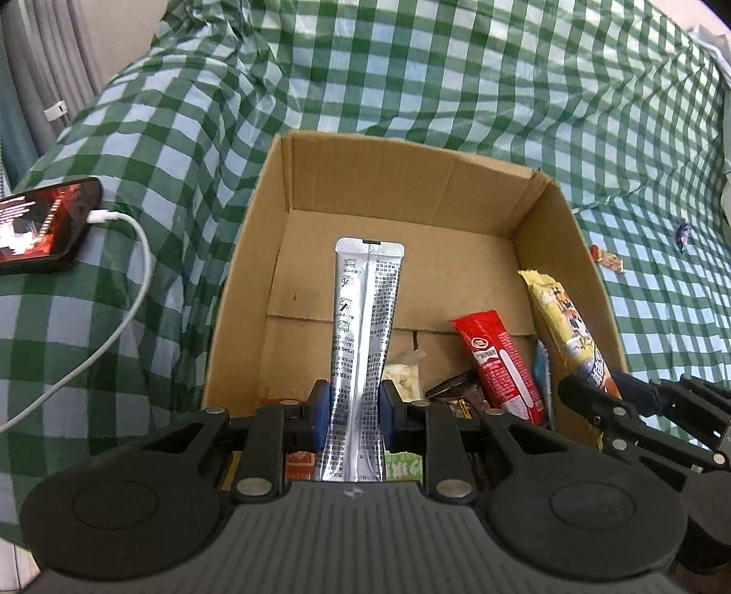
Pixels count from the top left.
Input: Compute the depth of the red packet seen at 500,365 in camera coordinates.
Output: 26.9 cm.
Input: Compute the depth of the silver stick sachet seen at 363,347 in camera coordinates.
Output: 15.2 cm.
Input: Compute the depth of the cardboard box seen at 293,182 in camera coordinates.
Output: 32.1 cm.
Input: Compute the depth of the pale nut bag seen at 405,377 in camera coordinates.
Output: 24.8 cm.
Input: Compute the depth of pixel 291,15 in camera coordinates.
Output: 36.4 cm.
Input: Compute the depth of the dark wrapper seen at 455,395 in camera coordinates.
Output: 25.7 cm.
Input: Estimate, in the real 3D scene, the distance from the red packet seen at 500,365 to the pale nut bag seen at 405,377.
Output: 9.0 cm.
